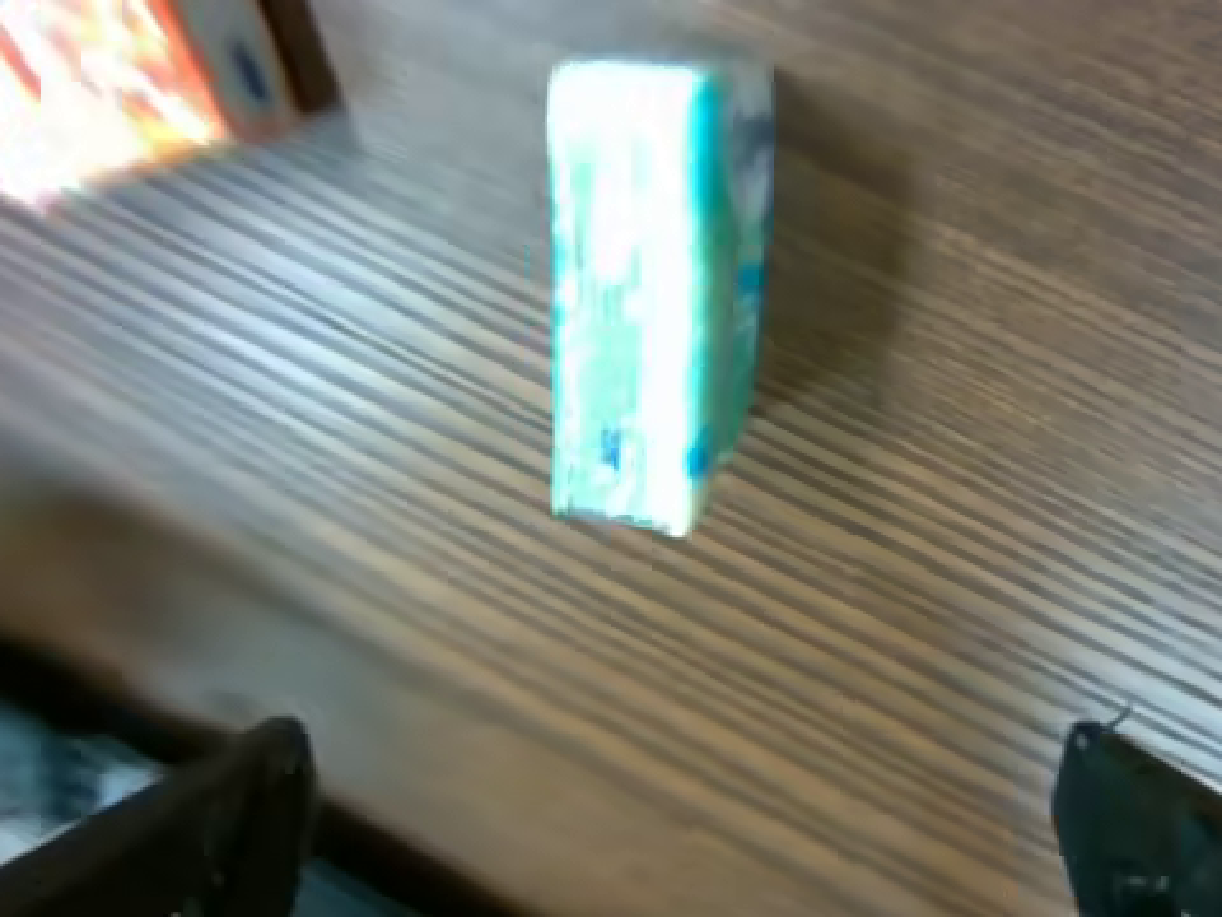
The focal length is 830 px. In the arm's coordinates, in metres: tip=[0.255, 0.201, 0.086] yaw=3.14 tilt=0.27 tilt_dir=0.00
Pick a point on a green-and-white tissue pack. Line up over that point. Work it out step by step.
Green-and-white tissue pack: at (660, 123)
Going straight down, the gripper lands at: (809, 436)
Error right in the image: about -0.016 m
Error up in the image: about 0.066 m
Image right, in the arm's axes = (cos(yaw), sin(yaw)) = (cos(3.14), sin(3.14)) = (-1.000, 0.002)
Image up, in the arm's axes = (-sin(yaw), cos(yaw)) = (-0.002, -1.000)
Move = error right * image right + error up * image up = -0.016 * (-1.000, 0.002) + 0.066 * (-0.002, -1.000) = (0.016, -0.066) m
Target = tip + move = (0.255, 0.201) + (0.016, -0.066) = (0.271, 0.135) m
Length of the move = sqrt(0.016^2 + (-0.066)^2) = 0.068 m
Lined up already (within 0.02 m)? 0.068 >= 0.02, so no
